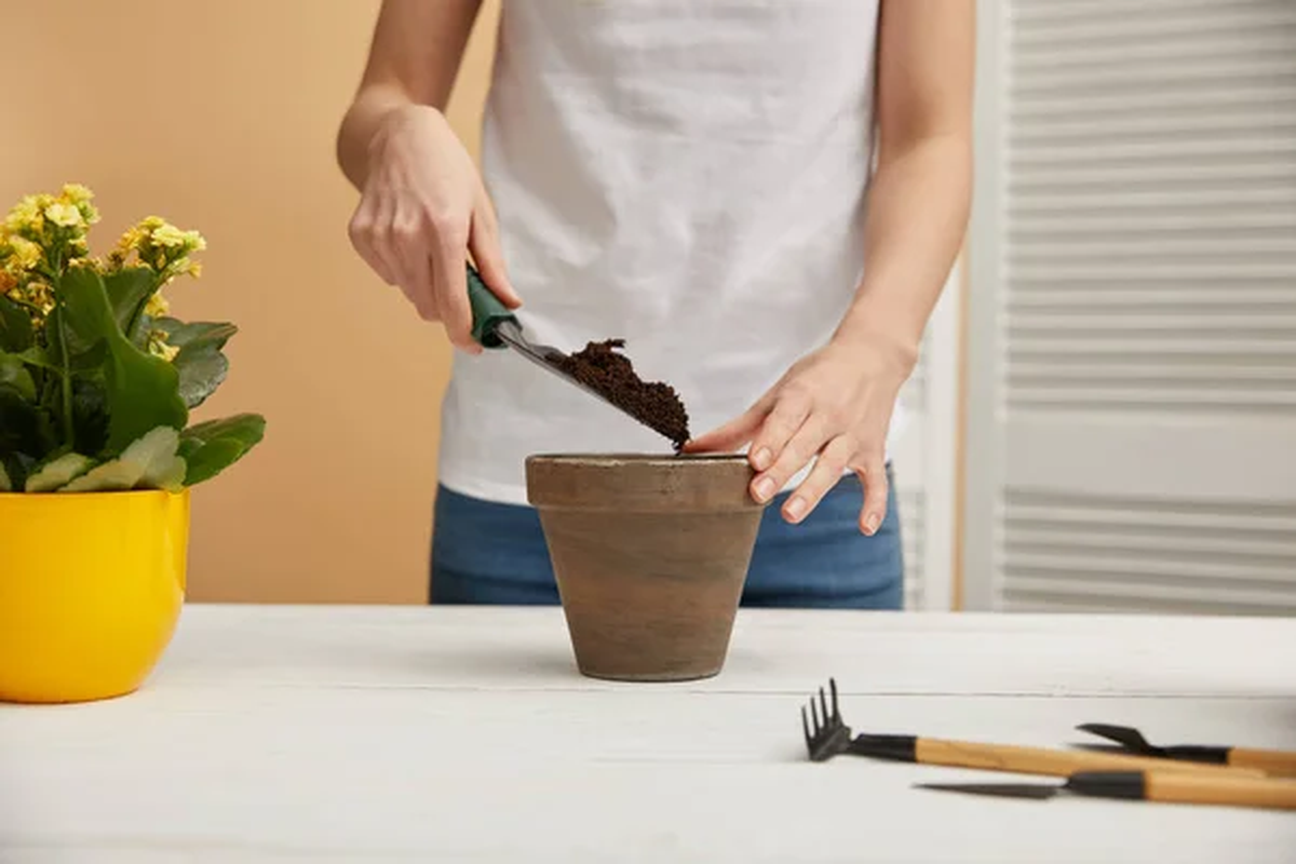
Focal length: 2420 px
width of the clay flowerpot at pixel (646, 558)? Answer: Around 0.13 m across.
Of the two, the clay flowerpot at pixel (646, 558) and the garden fork, which is closest to the camera? Answer: That would be the garden fork.
Give the 3D distance separating the hand trowel tool at pixel (513, 338) and the clay flowerpot at pixel (646, 558). Answer: Roughly 0.21 m.
